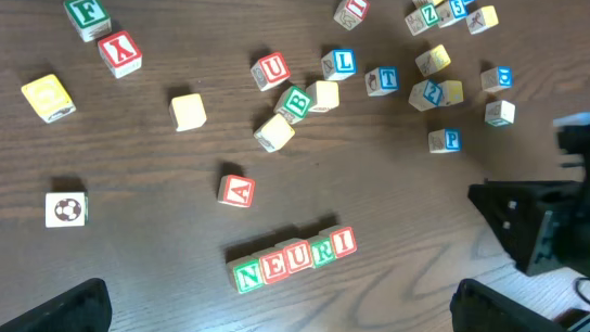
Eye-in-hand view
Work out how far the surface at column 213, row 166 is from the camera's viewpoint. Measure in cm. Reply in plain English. Estimated at 39.6 centimeters.
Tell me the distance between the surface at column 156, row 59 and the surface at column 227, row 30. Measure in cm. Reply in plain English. 9.1 centimeters or so.
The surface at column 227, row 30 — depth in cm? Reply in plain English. About 41.9 centimeters.
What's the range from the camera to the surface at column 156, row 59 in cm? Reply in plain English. The depth is 38.2 centimeters.
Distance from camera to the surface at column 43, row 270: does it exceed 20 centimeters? Yes.
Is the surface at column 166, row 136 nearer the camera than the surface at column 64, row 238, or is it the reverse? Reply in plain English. That's the surface at column 64, row 238.
